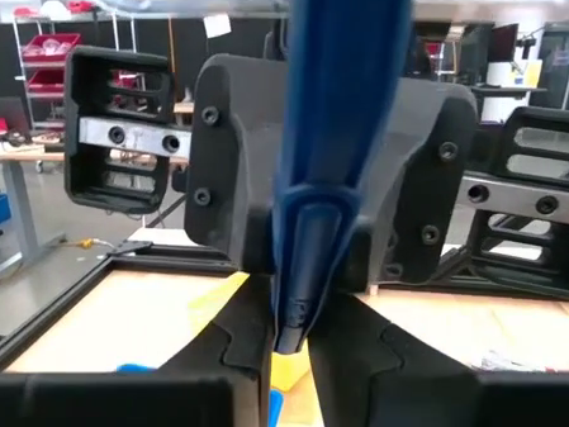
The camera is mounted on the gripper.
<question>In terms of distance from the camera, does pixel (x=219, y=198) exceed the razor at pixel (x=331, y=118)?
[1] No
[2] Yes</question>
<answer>2</answer>
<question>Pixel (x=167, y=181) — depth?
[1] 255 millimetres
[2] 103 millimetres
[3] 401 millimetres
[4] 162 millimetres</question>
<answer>4</answer>
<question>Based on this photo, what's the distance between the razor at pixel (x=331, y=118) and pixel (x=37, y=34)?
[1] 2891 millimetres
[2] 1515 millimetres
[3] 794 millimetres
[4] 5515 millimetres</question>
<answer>4</answer>
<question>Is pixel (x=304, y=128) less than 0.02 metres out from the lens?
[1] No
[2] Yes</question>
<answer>1</answer>
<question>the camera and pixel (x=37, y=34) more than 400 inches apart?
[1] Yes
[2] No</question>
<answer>2</answer>
